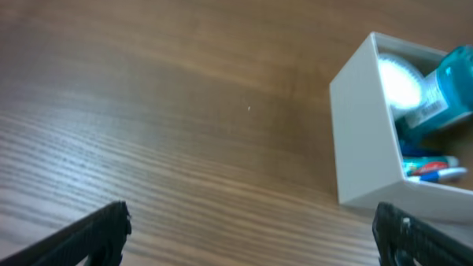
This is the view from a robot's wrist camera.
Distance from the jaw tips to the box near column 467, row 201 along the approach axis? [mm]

Something like 114mm.

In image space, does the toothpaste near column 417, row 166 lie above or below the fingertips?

In the picture, the toothpaste near column 417, row 166 is above the fingertips.

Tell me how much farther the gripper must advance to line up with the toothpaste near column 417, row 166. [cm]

About 19.7cm along the axis.

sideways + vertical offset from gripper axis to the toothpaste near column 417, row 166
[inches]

Go 8.3in to the right and 4.6in down.

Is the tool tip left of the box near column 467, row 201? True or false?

true

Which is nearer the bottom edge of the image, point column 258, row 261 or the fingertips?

Point column 258, row 261 is nearer the bottom of the image than the fingertips.

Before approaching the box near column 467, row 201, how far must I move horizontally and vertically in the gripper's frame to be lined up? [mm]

Shift 206mm to the right and 99mm down.

